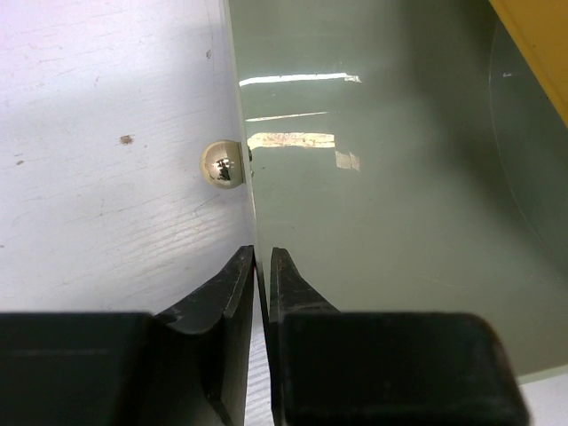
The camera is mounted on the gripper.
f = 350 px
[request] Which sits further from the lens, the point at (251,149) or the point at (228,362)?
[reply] point at (251,149)
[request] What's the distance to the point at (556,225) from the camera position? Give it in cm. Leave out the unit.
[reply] 20.9
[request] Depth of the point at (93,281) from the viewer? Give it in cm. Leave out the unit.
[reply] 18.5
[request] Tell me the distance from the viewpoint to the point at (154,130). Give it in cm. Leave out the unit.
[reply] 20.2
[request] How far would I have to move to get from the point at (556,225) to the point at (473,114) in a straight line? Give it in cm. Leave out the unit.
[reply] 8.6
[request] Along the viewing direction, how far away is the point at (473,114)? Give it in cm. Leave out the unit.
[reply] 22.9
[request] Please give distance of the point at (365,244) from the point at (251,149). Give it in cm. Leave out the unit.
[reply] 9.0
